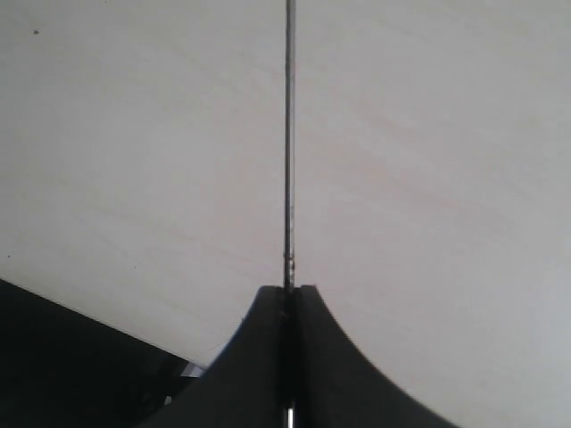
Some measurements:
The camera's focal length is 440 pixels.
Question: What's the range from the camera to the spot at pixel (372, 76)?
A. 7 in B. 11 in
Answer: B

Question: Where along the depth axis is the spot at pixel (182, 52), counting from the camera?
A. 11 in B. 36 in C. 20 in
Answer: A

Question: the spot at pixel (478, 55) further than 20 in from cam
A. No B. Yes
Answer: A

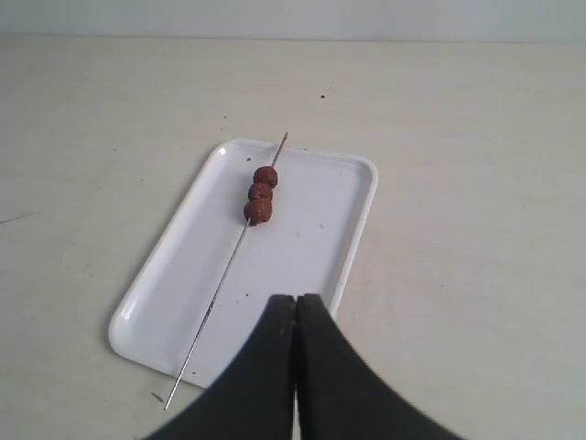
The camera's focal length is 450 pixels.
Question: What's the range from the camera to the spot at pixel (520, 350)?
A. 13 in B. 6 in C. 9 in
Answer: A

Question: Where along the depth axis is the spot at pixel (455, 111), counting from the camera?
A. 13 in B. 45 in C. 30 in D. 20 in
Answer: D

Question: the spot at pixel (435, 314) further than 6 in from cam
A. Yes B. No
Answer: A

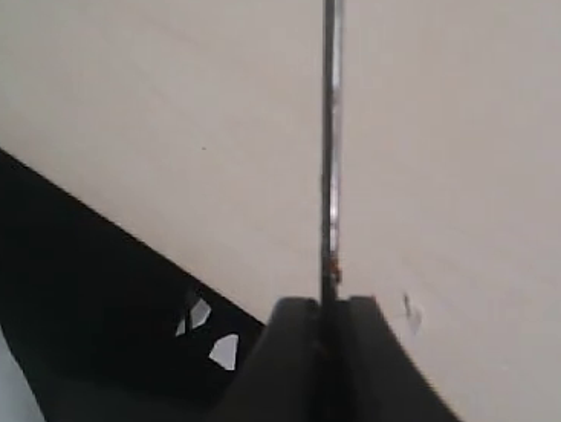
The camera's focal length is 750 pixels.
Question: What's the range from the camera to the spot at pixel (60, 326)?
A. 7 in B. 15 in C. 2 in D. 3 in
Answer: B

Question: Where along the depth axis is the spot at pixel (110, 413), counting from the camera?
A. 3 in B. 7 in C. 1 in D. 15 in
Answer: D

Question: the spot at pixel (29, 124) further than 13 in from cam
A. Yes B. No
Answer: B

